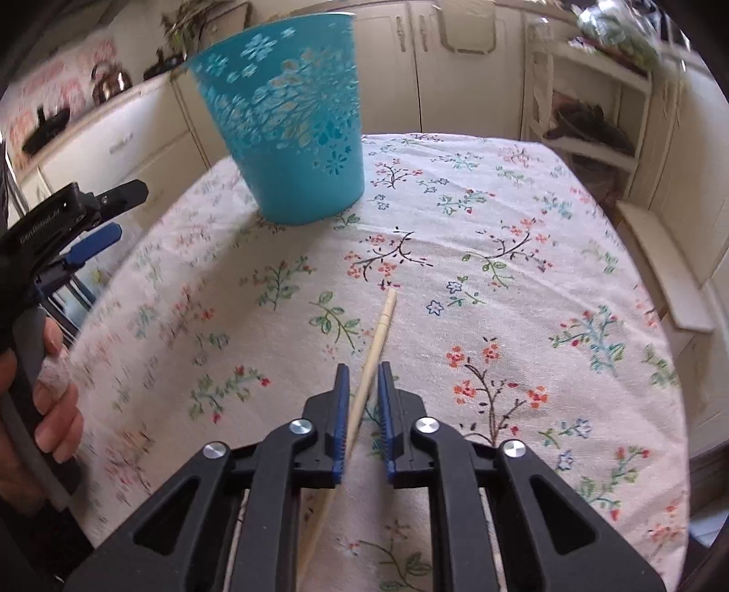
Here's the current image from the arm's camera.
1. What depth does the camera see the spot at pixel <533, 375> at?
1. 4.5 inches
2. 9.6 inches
1.
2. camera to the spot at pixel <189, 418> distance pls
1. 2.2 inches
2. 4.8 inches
2.
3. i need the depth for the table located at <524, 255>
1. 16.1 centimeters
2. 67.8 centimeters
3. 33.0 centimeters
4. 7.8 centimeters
1.
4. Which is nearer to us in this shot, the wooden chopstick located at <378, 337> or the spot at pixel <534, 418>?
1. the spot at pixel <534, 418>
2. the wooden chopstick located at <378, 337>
1.
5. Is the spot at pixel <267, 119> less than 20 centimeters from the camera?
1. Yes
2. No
1.
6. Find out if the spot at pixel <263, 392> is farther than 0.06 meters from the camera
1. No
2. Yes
2.
